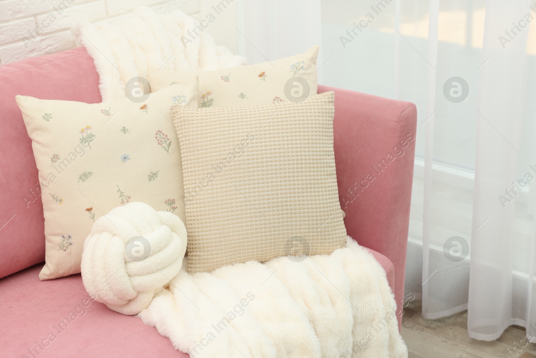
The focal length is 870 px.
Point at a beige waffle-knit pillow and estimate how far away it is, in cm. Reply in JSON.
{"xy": [260, 182], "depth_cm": 216.7}
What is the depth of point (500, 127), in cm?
242.0
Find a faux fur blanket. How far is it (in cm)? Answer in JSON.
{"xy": [149, 48], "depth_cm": 253.7}
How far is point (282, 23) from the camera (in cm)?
293.2
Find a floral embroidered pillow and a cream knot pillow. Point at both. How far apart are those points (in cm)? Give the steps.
Floral embroidered pillow: at (101, 164), depth ≈ 218.9 cm
Cream knot pillow: at (132, 255), depth ≈ 201.3 cm
Difference in the image plane ≈ 23.3 cm
Depth difference = 218.9 - 201.3 = 17.6 cm
Total distance = √(difference in the image plane² + depth difference²) = √(23.3² + 17.6²) = 29.2 cm
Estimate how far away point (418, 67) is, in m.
2.629
